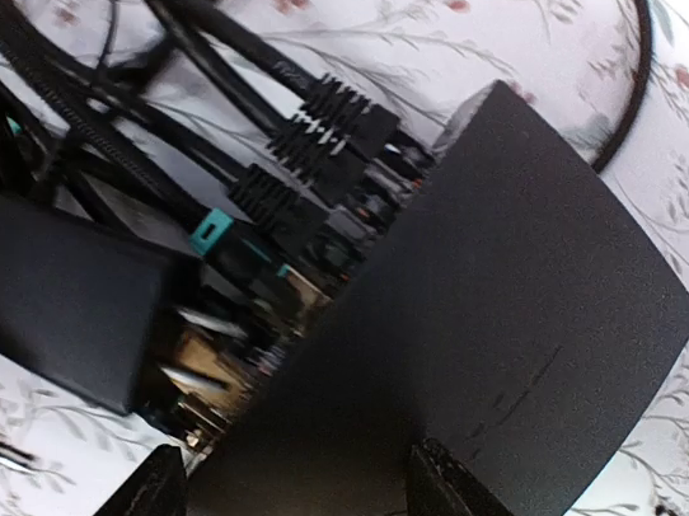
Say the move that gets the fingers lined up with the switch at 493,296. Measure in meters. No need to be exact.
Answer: Right 0.04 m, up 0.04 m
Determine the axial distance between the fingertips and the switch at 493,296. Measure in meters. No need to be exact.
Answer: Approx. 0.01 m
